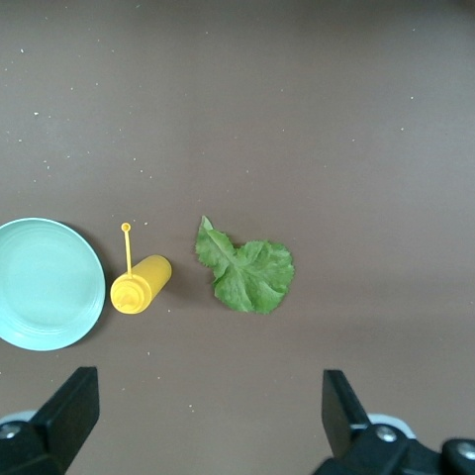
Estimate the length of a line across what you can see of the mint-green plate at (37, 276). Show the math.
Actual size ~ 19.8 cm
Edges: (37, 218), (37, 349)
Apparent size = 349 - 218 = 131 px
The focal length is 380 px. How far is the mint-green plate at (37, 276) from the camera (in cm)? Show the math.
Distance = focal length * actual size / apparent size = 380 * 19.8 / 131 = 57.4 cm
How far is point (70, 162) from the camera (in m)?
0.559
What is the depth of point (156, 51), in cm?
54.1
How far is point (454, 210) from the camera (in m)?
0.567
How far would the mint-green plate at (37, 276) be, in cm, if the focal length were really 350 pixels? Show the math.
Distance = focal length * actual size / apparent size = 350 * 19.8 / 131 = 52.9 cm
